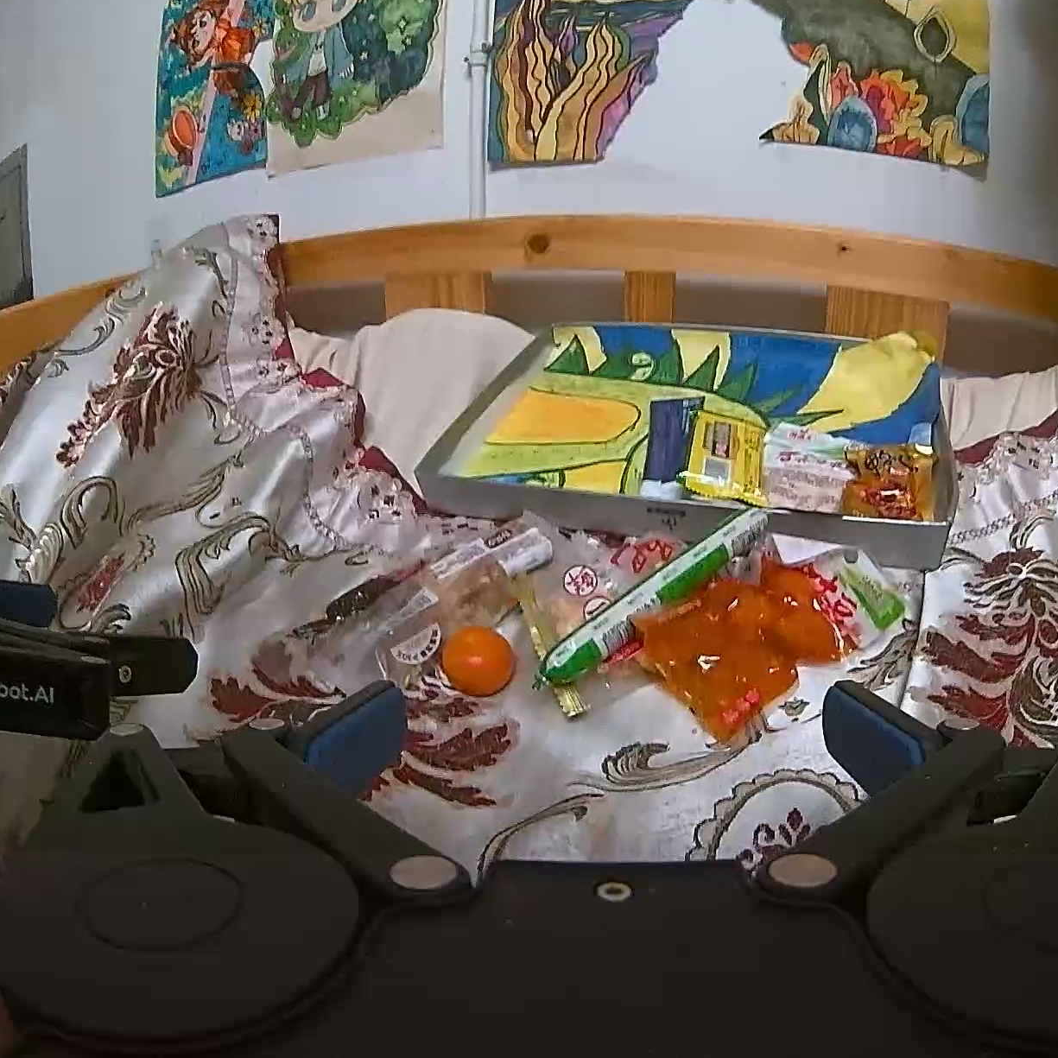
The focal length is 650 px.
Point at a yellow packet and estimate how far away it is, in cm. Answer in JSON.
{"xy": [725, 447], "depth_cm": 42.3}
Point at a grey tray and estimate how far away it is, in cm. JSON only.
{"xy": [911, 545], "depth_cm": 33.6}
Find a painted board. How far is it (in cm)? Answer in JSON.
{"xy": [586, 7], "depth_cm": 50.7}
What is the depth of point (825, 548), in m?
0.306
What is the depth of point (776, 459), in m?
0.441
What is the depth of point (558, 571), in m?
0.311
